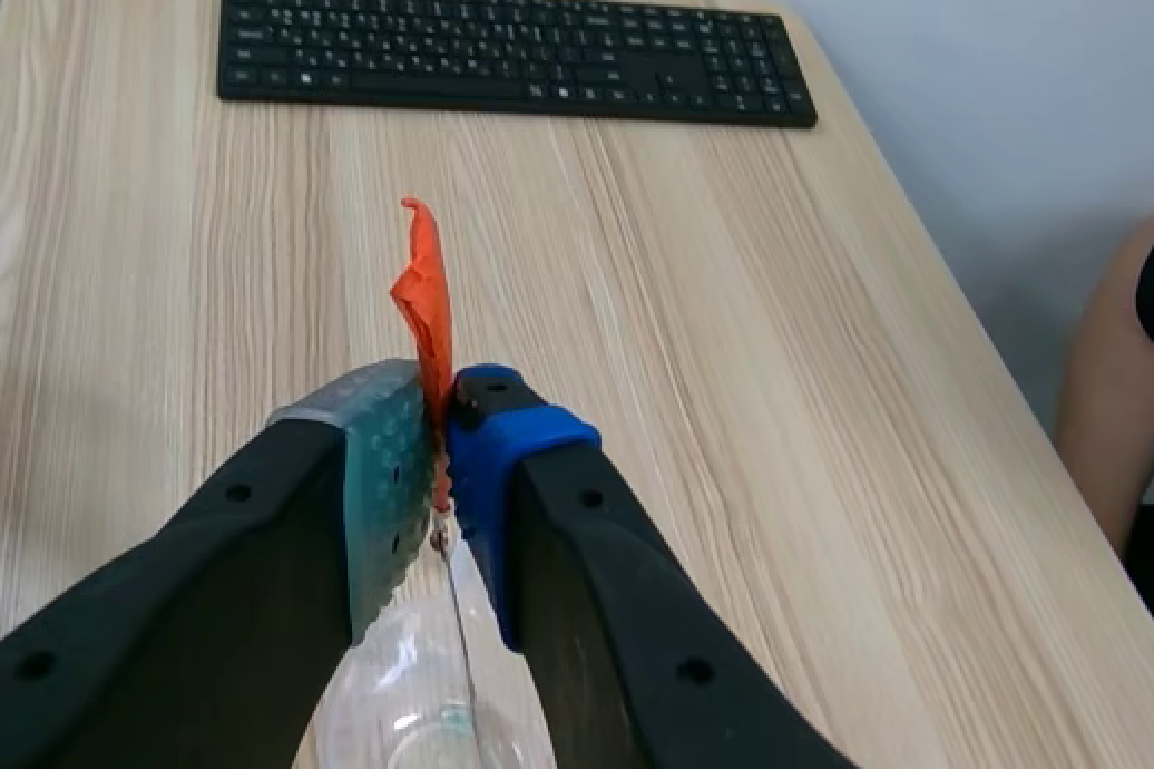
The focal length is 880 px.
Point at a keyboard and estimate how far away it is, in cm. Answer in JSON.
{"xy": [301, 41], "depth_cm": 56.6}
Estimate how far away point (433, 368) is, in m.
0.125
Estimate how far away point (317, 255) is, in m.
0.489
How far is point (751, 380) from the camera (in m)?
0.497
